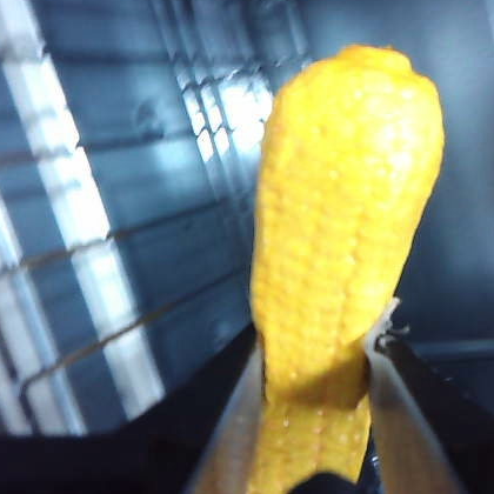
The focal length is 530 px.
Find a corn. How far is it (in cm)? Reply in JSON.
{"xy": [353, 141], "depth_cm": 10.0}
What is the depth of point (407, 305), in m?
0.335
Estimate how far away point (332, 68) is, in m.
0.103
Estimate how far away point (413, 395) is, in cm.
9.7
